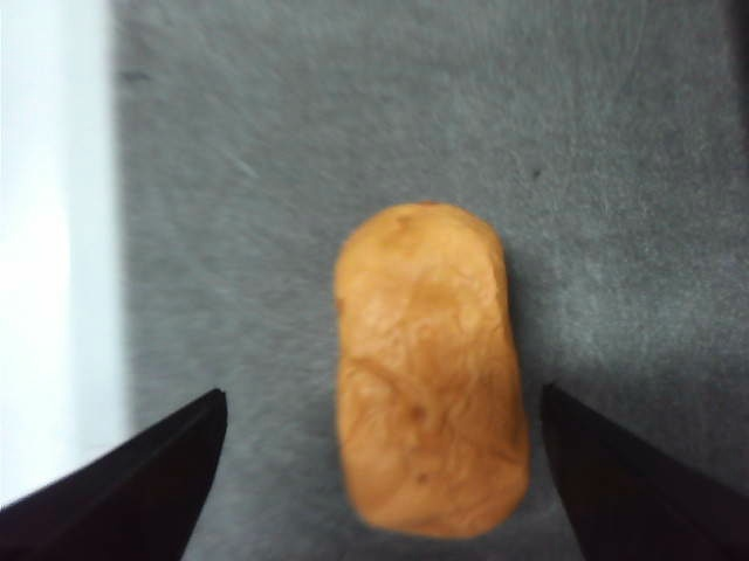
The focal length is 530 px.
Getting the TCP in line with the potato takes 0.4 in to the right and 0.3 in up.
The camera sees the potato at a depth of 4.9 in.
